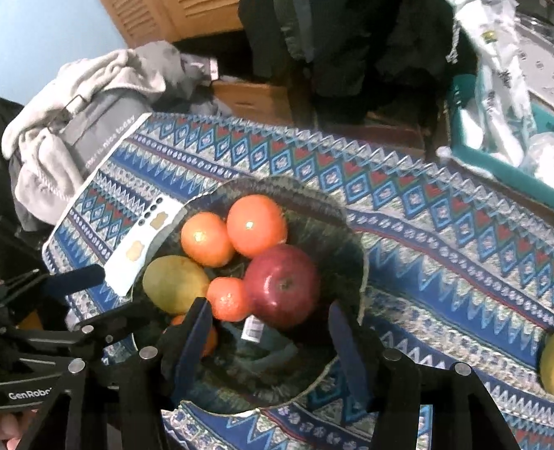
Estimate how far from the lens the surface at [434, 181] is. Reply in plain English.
The distance between the lens and the surface at [434, 181] is 10 in.
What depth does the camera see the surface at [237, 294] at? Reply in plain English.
The scene depth at the surface at [237, 294] is 9 in.
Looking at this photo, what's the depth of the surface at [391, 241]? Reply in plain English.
The distance between the lens and the surface at [391, 241] is 9 in.
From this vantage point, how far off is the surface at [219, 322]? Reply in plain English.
The distance from the camera to the surface at [219, 322] is 10 in.
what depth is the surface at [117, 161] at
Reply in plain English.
The camera's distance to the surface at [117, 161] comes out to 17 in.
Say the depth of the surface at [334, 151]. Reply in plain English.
The surface at [334, 151] is at a depth of 12 in.
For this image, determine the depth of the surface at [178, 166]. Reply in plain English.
Measured from the camera, the surface at [178, 166] is 16 in away.
